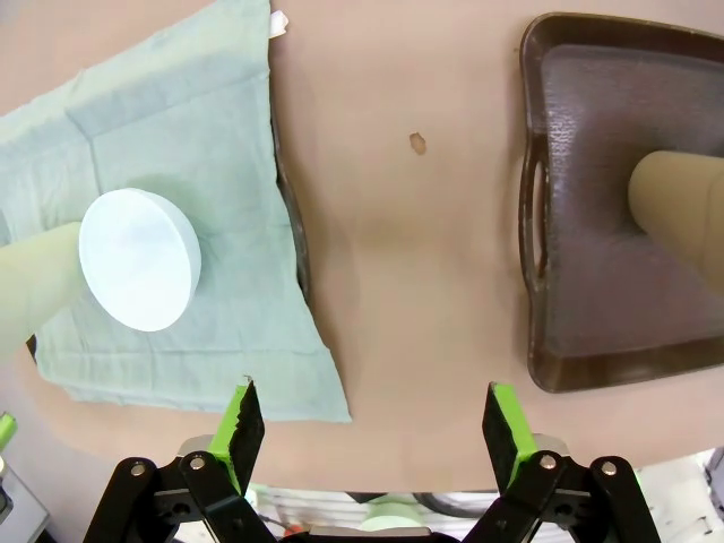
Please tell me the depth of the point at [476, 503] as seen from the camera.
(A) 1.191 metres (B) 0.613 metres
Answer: B
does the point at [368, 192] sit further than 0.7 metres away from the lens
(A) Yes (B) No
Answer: B
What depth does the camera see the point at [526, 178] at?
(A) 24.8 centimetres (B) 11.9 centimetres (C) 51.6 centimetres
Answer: A
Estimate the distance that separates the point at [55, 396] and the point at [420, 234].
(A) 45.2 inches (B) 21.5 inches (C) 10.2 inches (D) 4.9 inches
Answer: B
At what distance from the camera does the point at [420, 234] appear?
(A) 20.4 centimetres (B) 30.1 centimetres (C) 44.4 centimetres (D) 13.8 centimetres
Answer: B
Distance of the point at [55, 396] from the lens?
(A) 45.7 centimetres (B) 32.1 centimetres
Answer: A
